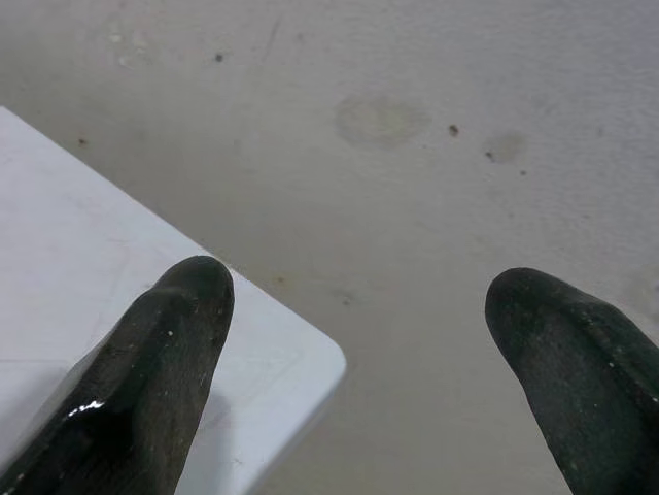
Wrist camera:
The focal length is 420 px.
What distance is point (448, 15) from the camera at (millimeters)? Maybe 298 mm.
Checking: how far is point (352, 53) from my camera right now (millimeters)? Roughly 333 mm.
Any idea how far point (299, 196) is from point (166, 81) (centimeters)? My estimate is 18 cm.
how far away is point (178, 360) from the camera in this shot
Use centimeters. Depth: 7 cm.
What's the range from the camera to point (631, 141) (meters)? Maybe 0.27 m.
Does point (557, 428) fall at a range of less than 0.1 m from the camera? Yes
